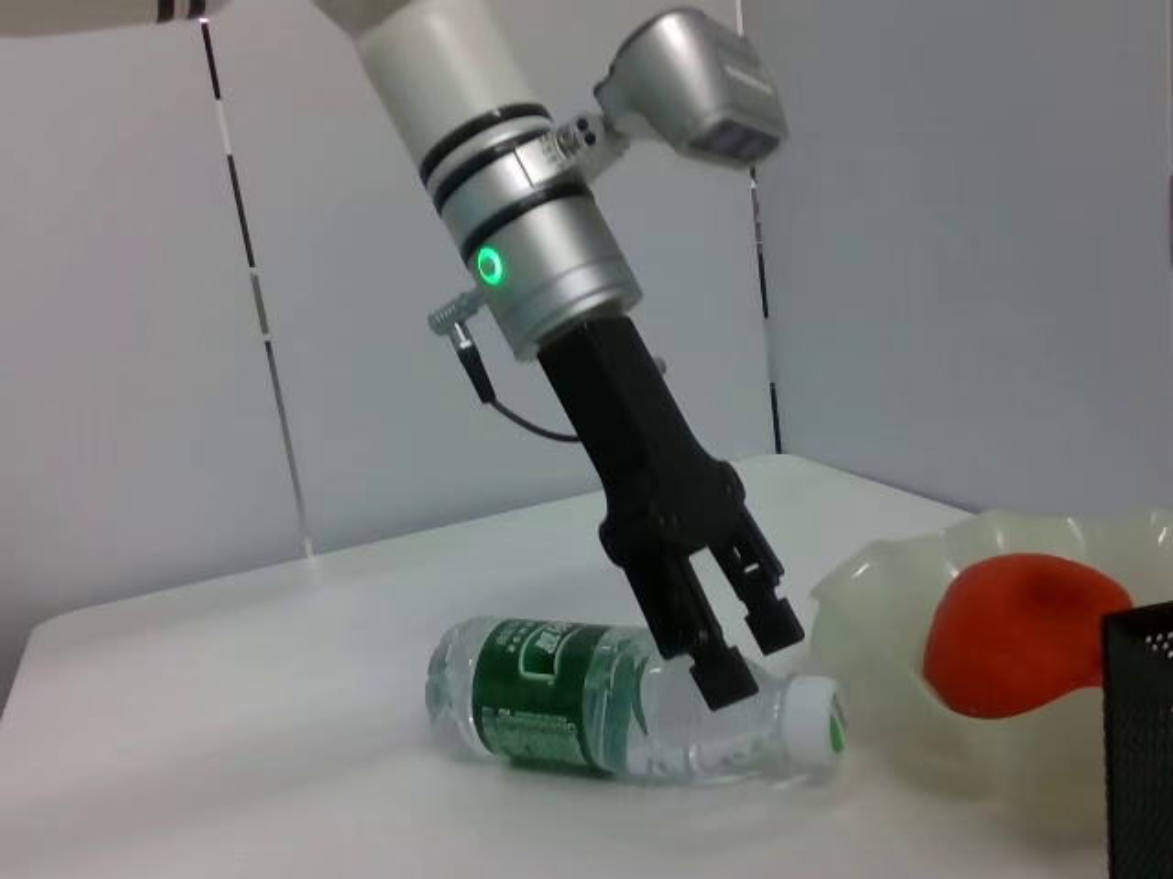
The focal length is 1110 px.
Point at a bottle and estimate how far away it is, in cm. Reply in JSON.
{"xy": [550, 694], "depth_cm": 45.1}
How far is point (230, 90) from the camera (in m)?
0.784
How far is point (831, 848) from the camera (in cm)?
40.0
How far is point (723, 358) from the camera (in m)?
0.940
